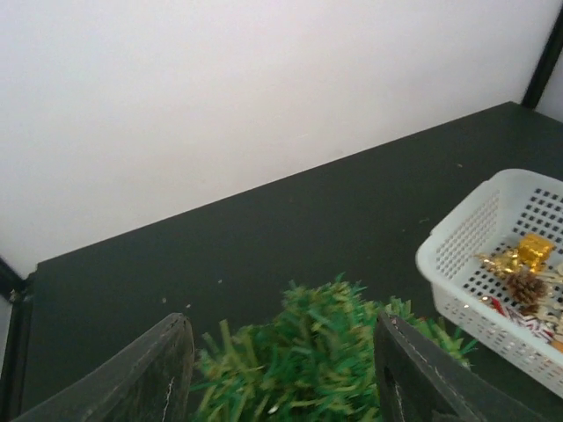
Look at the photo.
> Estimate the true distance between point (443, 83) and point (31, 141).
76 centimeters
> Estimate the true distance between point (97, 264) and point (280, 129).
39 centimeters
> Estimate the true distance between point (208, 261) and point (547, 234).
51 centimeters
